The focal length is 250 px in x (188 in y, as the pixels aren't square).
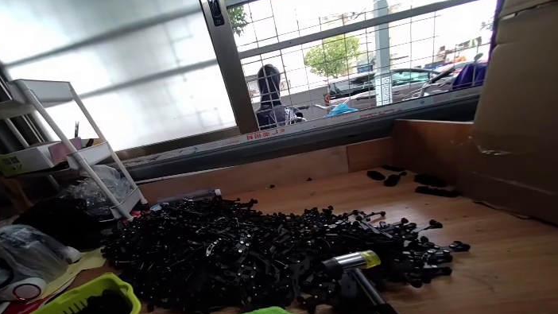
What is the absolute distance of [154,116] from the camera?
85.6cm

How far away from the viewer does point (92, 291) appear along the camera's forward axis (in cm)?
35.7

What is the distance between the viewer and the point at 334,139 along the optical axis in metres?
0.940

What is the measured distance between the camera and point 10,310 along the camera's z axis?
34.0cm

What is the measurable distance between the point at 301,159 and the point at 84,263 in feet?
2.605

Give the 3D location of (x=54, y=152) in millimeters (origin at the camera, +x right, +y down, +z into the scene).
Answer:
(-571, -25, 544)

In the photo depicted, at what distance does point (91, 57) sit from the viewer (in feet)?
2.574

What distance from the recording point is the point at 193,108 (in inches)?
33.68

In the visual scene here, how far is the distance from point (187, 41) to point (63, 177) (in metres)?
0.800

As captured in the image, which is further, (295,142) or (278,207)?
(295,142)

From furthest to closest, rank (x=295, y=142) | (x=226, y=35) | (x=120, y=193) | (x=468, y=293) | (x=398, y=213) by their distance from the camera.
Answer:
(x=295, y=142) → (x=226, y=35) → (x=120, y=193) → (x=398, y=213) → (x=468, y=293)

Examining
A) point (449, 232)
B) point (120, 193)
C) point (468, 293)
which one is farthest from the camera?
point (120, 193)

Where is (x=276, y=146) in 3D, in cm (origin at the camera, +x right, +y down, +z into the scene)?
(-1.4, -4.5, 90.1)

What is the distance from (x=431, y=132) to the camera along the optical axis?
80.5 cm

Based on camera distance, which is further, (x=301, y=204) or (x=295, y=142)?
(x=295, y=142)

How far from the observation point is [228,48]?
77.1cm

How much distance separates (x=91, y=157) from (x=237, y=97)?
0.507 m

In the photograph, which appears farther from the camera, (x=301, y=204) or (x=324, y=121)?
(x=324, y=121)

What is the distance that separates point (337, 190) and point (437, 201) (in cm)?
23.8

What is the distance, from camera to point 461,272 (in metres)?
0.415

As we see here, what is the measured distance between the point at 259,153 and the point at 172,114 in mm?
351

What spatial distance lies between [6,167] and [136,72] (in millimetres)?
550

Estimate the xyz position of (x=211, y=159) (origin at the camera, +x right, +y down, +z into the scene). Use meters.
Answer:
(-0.236, 0.008, 0.858)
